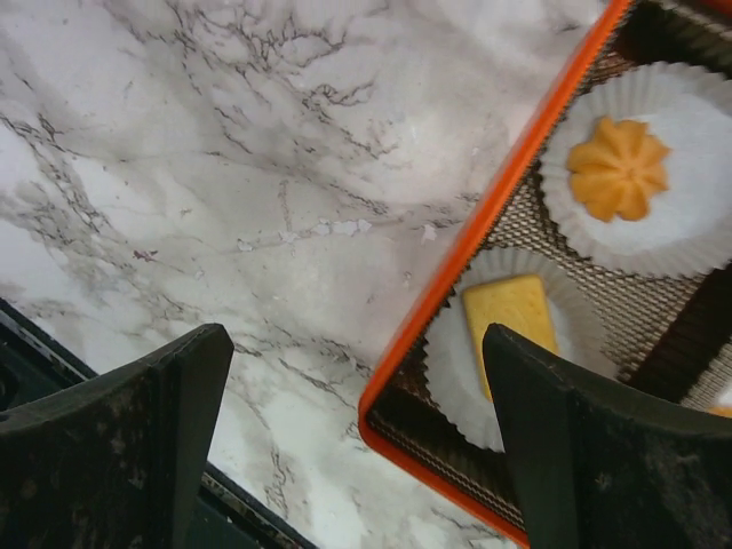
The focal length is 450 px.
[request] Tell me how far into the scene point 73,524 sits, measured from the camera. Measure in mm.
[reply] The camera is 74 mm from point 73,524.
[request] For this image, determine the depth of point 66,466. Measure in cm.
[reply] I'd say 7.2 cm.
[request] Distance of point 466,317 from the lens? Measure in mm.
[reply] Roughly 211 mm.
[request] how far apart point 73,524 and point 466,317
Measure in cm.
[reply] roughly 16.8 cm
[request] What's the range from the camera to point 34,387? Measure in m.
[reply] Maybe 0.263 m.
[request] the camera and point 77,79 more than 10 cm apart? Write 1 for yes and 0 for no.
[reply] 1
